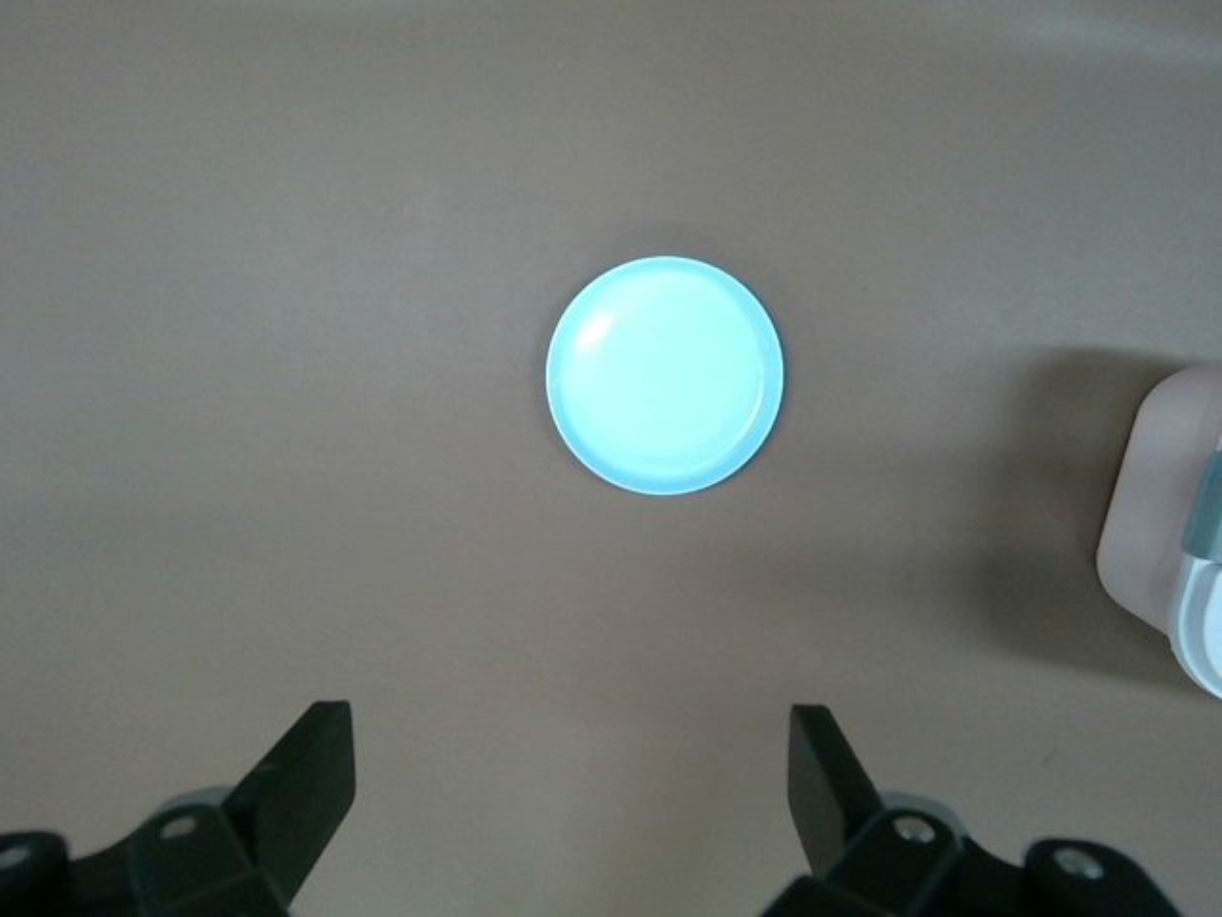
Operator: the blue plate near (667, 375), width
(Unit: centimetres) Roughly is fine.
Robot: 19 cm.
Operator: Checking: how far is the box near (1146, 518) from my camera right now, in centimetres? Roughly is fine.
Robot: 52 cm.
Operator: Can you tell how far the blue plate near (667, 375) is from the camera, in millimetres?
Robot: 590 mm.
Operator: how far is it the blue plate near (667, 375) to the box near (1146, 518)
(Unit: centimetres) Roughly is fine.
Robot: 36 cm.
